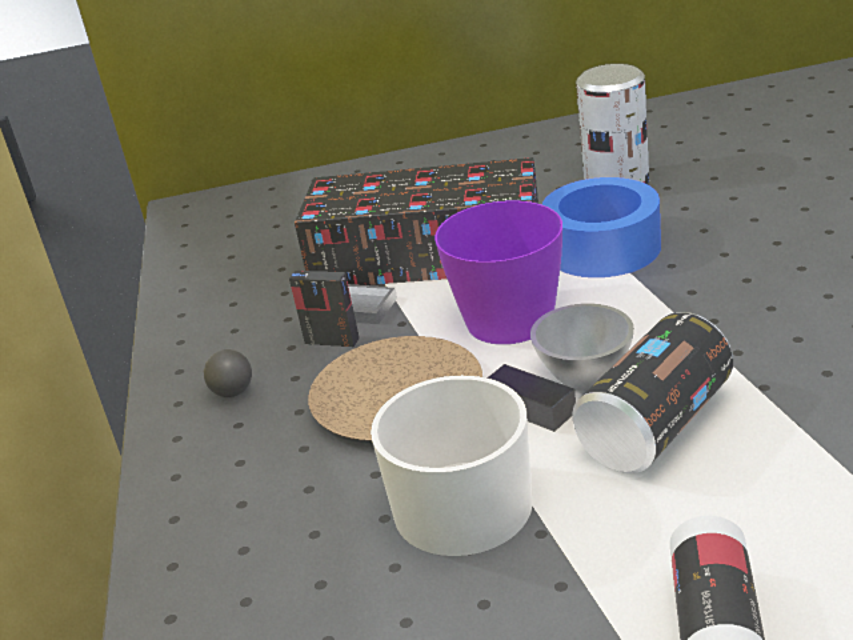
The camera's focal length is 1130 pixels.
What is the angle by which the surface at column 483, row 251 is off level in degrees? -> 80
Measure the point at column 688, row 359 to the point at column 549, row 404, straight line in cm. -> 10.7
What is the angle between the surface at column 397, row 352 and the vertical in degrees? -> 70
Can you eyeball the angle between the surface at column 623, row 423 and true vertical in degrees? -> 0
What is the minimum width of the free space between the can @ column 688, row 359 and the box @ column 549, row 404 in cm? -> 2.8
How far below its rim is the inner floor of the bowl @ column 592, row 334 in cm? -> 3.9
